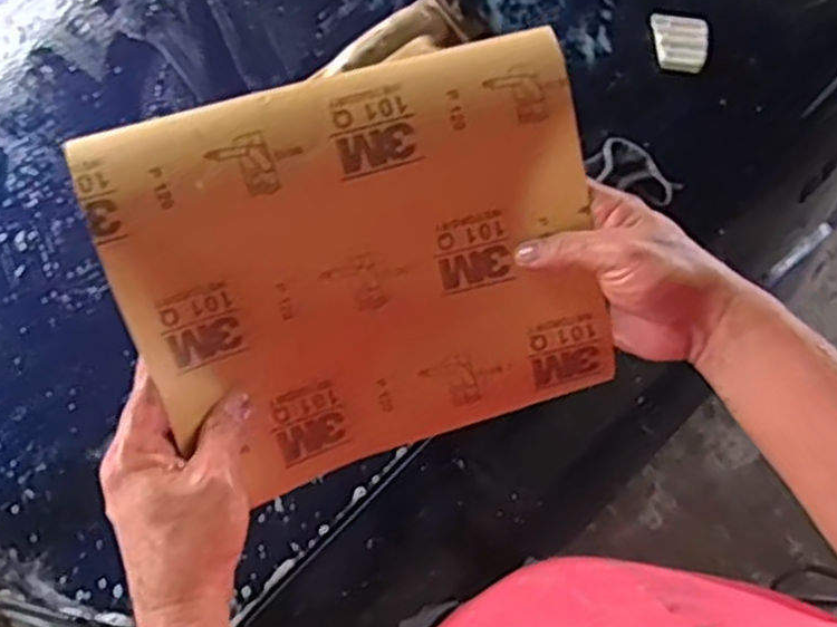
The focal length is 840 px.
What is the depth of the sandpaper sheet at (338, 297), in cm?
48.9
